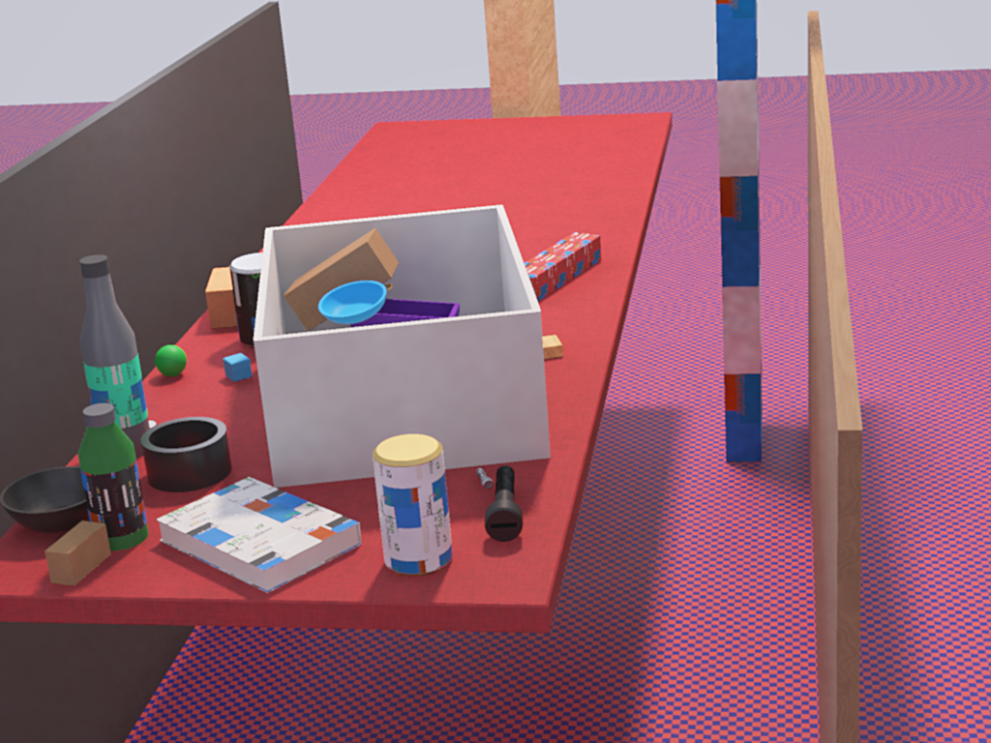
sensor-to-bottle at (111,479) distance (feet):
5
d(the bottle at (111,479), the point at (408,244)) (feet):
2
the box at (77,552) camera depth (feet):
5
